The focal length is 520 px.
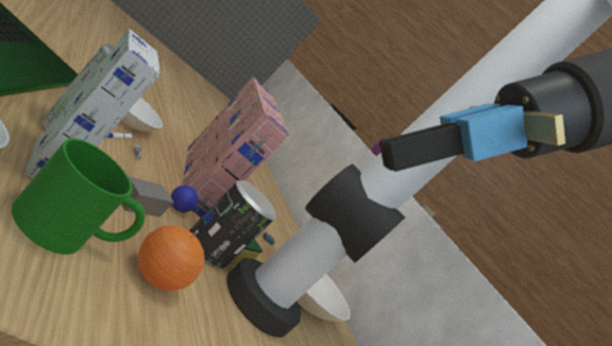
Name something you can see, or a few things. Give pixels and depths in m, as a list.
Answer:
- mug [73, 201]: 0.443 m
- can [233, 223]: 0.678 m
- box [234, 144]: 0.767 m

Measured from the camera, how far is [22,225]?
1.472 feet

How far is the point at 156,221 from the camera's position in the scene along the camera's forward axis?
2.216ft

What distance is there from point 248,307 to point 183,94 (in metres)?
0.808

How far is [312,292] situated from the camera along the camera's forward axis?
3.047 ft

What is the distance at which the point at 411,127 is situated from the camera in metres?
0.674

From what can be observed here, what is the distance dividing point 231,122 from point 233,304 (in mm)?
332

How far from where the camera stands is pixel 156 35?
64.18 inches

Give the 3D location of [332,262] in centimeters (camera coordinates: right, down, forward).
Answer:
(3.3, 11.7, 67.9)

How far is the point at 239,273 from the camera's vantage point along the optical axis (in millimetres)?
685

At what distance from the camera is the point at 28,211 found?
0.448m

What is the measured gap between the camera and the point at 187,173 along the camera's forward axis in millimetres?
870

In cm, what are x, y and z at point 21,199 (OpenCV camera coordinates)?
(-26.3, 2.4, 45.6)

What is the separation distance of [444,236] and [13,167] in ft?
2.347
